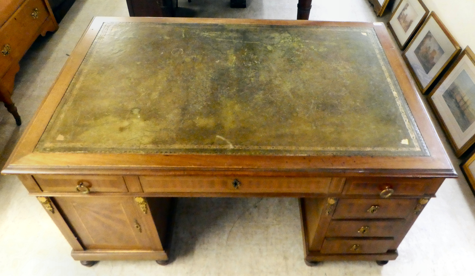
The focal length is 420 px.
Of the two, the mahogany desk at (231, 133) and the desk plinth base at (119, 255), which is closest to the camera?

The mahogany desk

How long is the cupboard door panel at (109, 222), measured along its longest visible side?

0.43 m

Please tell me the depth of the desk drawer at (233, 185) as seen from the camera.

1.45 m

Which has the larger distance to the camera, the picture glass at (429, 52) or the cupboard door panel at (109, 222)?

The picture glass

